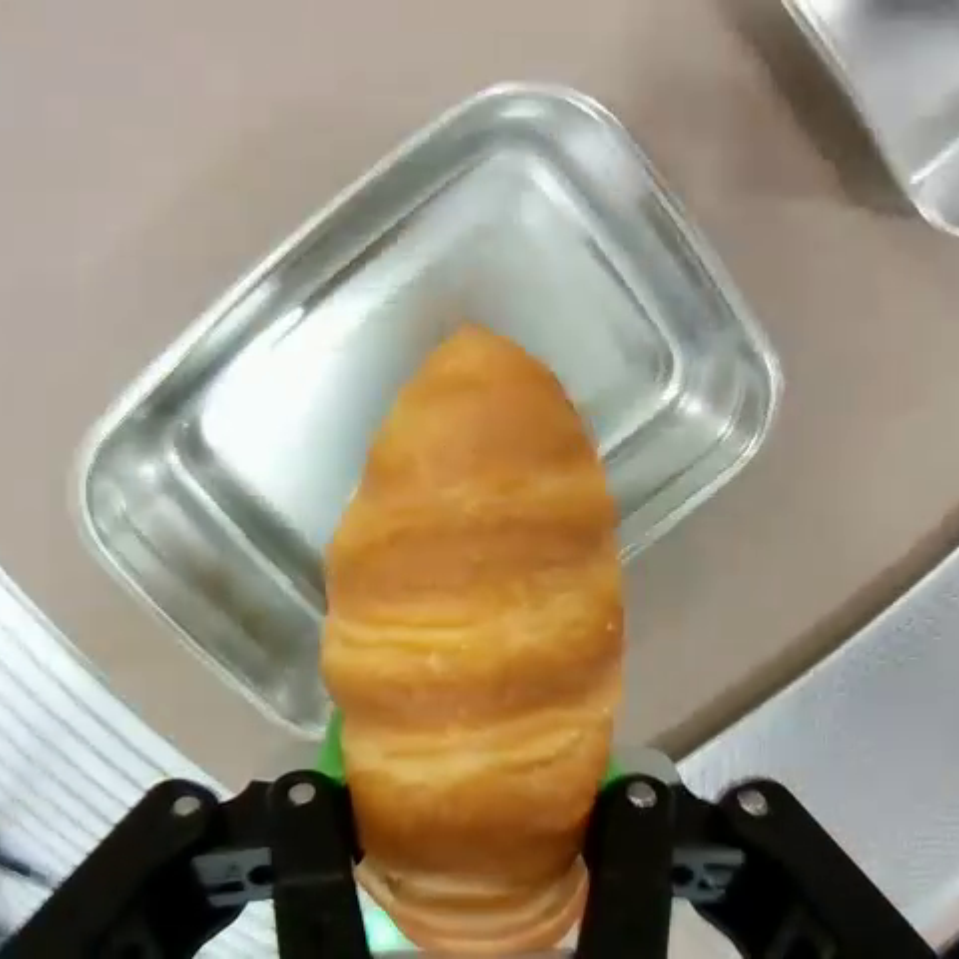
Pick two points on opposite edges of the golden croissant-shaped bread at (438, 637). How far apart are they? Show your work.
Real size ≈ 4.5 cm
Edges: (325, 632), (622, 646)
Size in the image = √((622 − 325)² + (646 − 632)²) = 297 px
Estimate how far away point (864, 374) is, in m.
0.246
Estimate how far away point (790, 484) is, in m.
0.261
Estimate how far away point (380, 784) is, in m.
0.098
